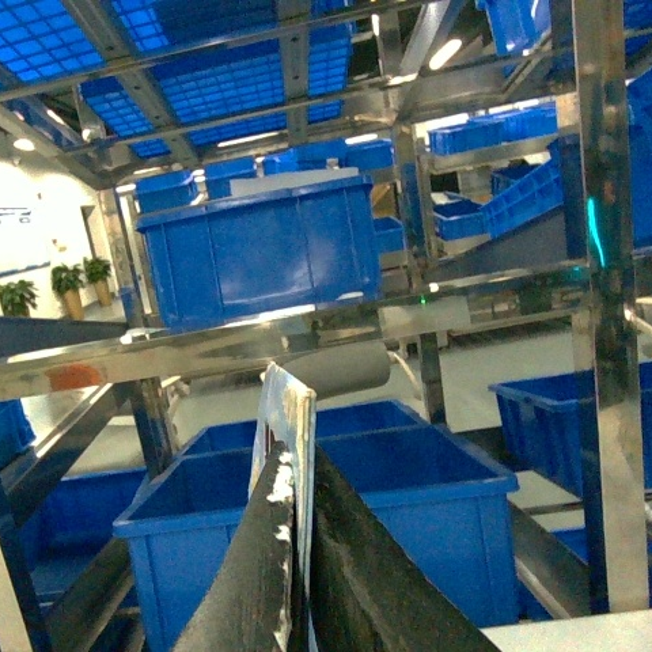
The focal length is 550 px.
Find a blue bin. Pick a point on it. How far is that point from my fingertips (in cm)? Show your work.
Where the fingertips would meet: pixel (295, 462), depth ≈ 10.0 cm
Blue bin: pixel (238, 257), depth ≈ 80.2 cm
Forward = object depth - fingertip depth = 80.2 - 10.0 = 70.2 cm
Right of the fingertips ≈ -2.2 cm
Down from the fingertips ≈ -14.0 cm
Total distance = √(forward² + right² + down²) = √(70.2² + (-2.2)² + (-14.0)²) = 71.6 cm
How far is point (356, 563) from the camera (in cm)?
7.0
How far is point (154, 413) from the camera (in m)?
1.340
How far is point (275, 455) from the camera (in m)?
0.089
